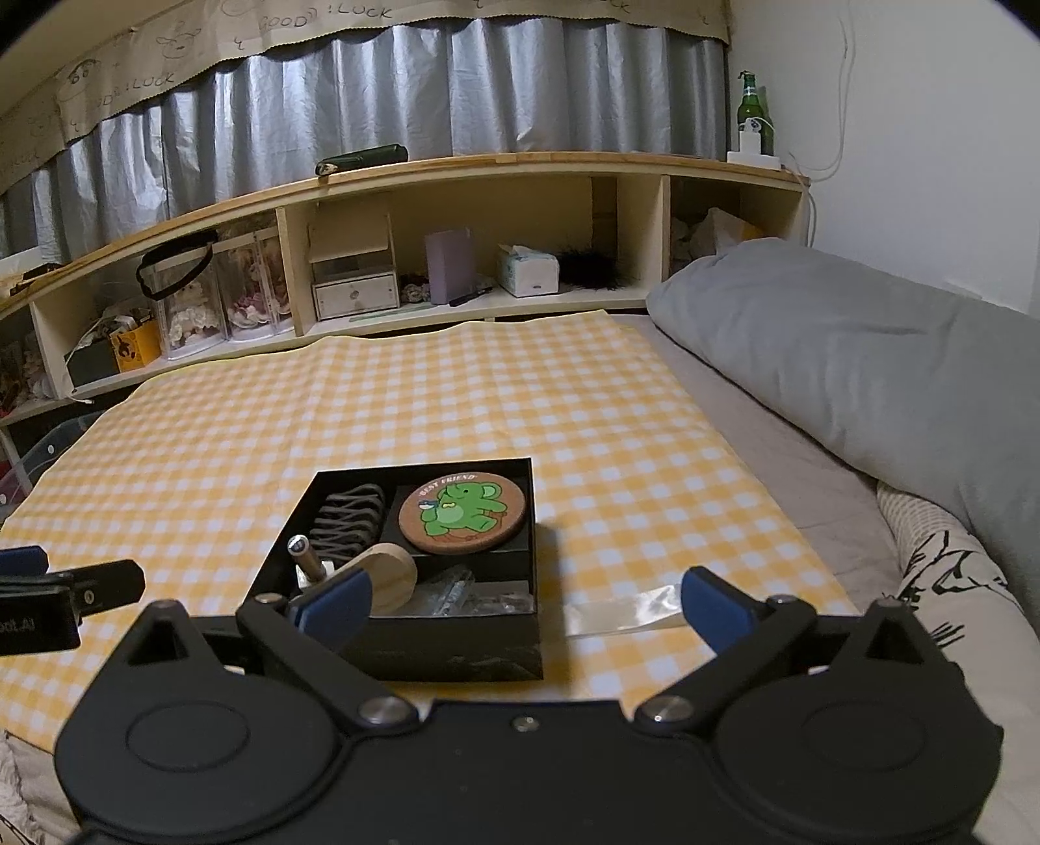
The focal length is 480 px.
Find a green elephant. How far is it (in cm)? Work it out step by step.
Position in the image: (463, 506)
Endpoints: (421, 512), (504, 504)
Size in pixels = √((504 - 421)² + (512 - 504)²) = 83 px
True size ≈ 6.6 cm
Distance = focal length × true size / size in pixels = 480 × 6.6 / 83 = 38.2 cm
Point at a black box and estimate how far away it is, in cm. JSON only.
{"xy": [395, 647], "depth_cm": 27.7}
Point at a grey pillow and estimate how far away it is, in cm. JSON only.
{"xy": [915, 383], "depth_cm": 37.7}
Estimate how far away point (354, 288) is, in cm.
88.6
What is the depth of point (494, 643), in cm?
27.4
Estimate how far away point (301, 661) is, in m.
0.06
